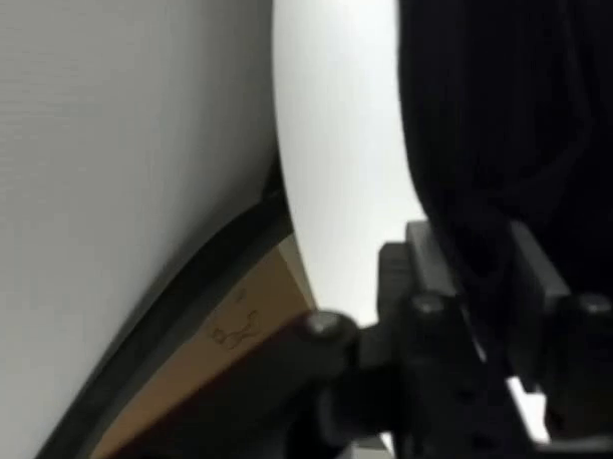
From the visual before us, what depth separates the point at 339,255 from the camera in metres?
0.475

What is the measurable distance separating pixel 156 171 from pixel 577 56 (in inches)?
11.48

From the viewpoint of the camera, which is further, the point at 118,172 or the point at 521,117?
the point at 118,172

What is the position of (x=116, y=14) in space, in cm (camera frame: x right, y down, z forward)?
(-9.1, -10.3, 35.2)

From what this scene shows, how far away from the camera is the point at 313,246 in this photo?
0.484m

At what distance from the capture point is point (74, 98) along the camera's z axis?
0.352 meters

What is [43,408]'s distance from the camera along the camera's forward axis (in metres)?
0.444

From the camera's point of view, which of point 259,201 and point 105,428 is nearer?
point 105,428

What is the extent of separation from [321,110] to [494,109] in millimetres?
224

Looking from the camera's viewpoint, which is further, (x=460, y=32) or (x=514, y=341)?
(x=460, y=32)

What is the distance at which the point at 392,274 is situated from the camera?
0.519ft

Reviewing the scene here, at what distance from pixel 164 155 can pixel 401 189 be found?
143 millimetres

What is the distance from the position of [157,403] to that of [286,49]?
0.848 ft

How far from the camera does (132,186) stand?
0.429 metres

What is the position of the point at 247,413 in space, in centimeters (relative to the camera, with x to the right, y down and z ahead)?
(-0.8, 2.5, 10.1)

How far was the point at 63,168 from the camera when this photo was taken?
0.366 metres

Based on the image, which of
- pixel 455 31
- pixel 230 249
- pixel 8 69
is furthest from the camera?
pixel 230 249

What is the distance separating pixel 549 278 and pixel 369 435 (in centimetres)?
4.7

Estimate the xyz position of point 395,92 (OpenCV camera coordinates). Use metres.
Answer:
(0.049, -0.075, 0.395)

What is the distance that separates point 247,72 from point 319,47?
85mm

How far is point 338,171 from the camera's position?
44.2 cm

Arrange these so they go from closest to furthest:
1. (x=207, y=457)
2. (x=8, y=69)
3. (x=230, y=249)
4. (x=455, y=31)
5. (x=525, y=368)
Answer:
(x=207, y=457), (x=525, y=368), (x=455, y=31), (x=8, y=69), (x=230, y=249)

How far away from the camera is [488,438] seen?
9.1cm
